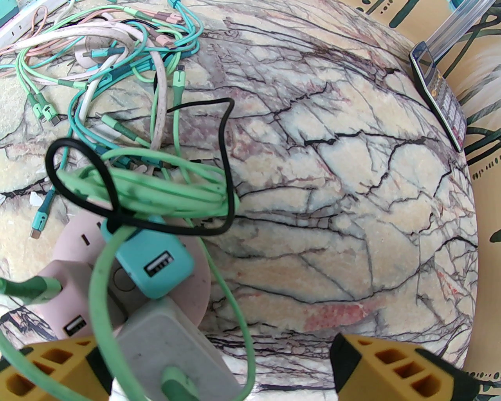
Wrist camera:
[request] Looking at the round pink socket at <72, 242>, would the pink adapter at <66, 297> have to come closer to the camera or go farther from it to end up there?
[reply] farther
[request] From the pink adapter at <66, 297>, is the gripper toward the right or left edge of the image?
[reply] right
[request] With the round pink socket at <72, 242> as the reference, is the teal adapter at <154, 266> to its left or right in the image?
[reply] right
